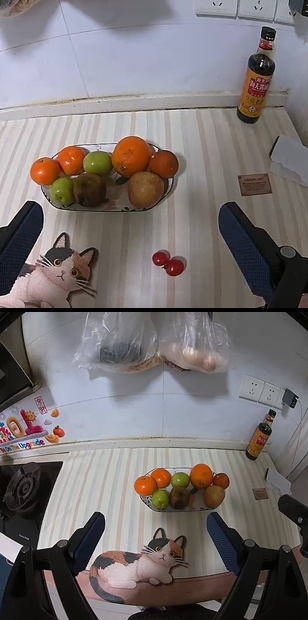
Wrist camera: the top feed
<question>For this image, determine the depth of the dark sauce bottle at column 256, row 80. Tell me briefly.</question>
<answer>The depth is 42.4 cm.</answer>
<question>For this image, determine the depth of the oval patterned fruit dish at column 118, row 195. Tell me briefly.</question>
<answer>The depth is 44.3 cm.</answer>
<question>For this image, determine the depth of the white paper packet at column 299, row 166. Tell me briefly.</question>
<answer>The depth is 40.5 cm.</answer>
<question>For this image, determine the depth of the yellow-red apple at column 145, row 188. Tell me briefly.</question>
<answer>The depth is 37.2 cm.</answer>
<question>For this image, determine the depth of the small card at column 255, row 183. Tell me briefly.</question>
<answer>The depth is 42.1 cm.</answer>
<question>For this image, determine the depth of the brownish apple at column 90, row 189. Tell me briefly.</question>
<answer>The depth is 39.2 cm.</answer>
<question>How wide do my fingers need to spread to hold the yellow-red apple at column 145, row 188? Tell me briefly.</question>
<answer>Around 6.4 cm, I'd say.</answer>
